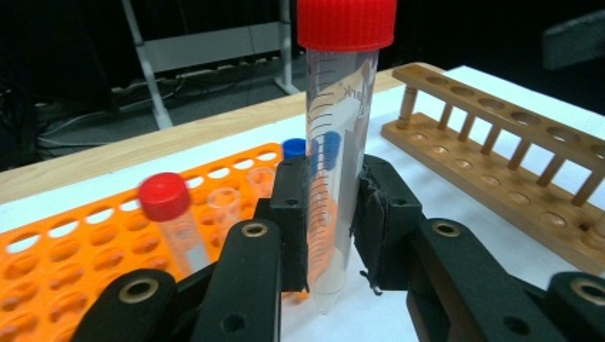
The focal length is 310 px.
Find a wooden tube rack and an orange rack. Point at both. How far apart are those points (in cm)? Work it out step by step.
Wooden tube rack: at (551, 213), depth ≈ 26.9 cm
Orange rack: at (66, 252), depth ≈ 19.9 cm
Difference across the image ≈ 37.1 cm
Depth difference = 26.9 - 19.9 = 7.0 cm
Distance = √(difference across the image² + depth difference²) = √(37.1² + 7.0²) = 37.8 cm
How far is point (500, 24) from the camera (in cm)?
96.3
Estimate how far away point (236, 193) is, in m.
0.162
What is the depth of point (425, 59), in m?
1.260
